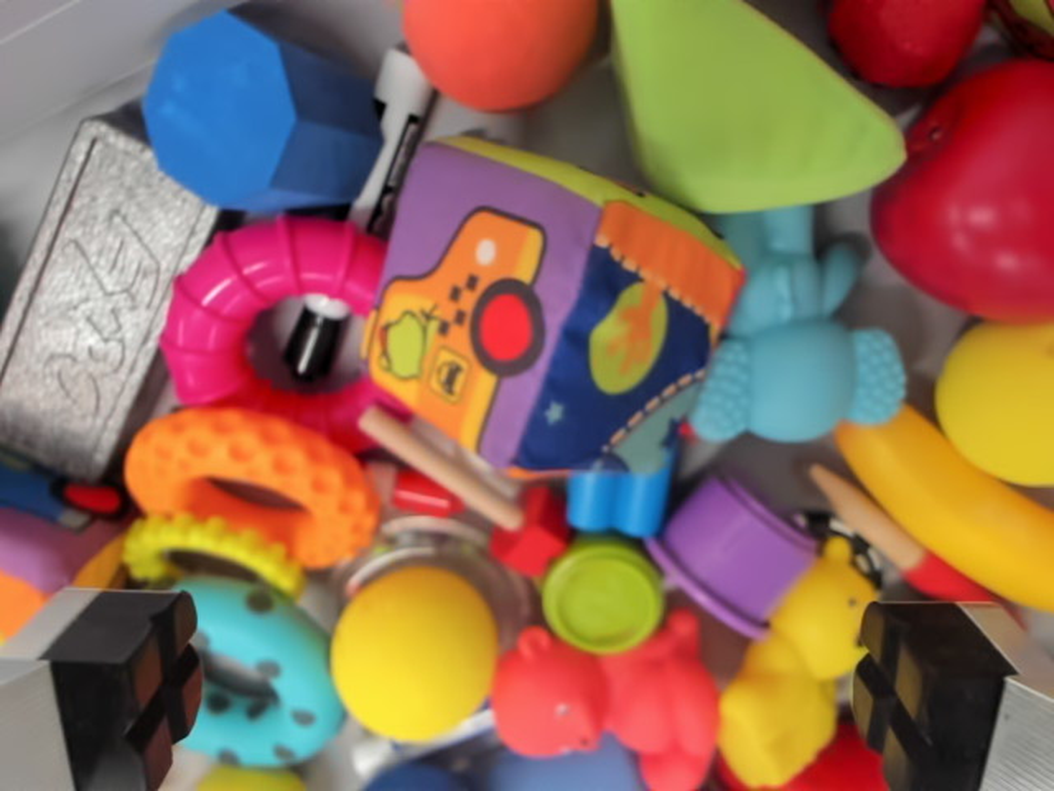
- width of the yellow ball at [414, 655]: 0.060 meters
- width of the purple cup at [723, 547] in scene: 0.047 meters
